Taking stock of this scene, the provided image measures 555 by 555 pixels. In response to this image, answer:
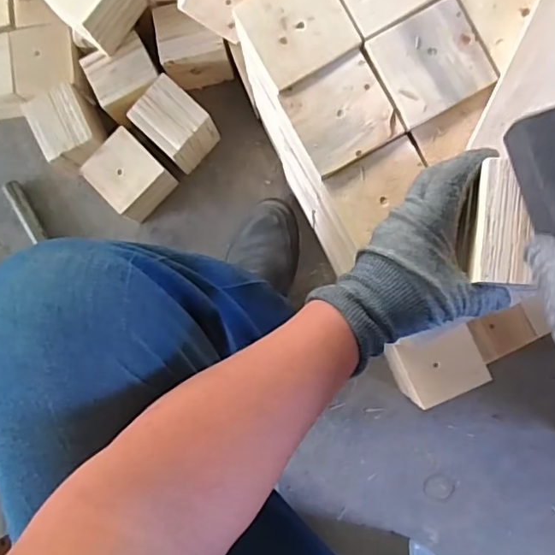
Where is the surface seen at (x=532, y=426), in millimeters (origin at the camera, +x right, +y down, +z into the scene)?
(374, 221, 758)

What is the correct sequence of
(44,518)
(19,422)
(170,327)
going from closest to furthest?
1. (44,518)
2. (19,422)
3. (170,327)

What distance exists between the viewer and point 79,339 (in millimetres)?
306

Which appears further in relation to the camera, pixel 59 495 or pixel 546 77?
pixel 546 77

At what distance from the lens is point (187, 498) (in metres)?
0.27

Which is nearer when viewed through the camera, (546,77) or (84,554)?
(84,554)

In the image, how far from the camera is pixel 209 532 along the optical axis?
0.27 meters

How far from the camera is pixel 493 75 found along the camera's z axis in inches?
19.75

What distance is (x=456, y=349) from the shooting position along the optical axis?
2.066ft

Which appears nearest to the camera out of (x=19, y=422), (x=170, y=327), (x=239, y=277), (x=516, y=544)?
(x=19, y=422)

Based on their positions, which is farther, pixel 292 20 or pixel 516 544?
pixel 516 544

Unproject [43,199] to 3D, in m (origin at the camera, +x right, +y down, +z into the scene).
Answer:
(-0.375, -0.121, 0.844)

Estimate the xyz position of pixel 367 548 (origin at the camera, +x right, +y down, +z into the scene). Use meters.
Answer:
(0.136, 0.415, 0.762)

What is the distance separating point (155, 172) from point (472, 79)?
43.8 cm

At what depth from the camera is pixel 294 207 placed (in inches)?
31.34

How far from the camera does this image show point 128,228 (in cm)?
82.6

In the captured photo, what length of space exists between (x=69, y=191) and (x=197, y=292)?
55.5cm

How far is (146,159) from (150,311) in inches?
18.36

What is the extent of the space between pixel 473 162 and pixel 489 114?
112 mm

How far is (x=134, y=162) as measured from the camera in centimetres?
76.0

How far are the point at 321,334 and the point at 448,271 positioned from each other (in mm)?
114

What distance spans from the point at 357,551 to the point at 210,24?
77.4 centimetres

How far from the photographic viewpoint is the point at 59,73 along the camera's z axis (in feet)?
2.55
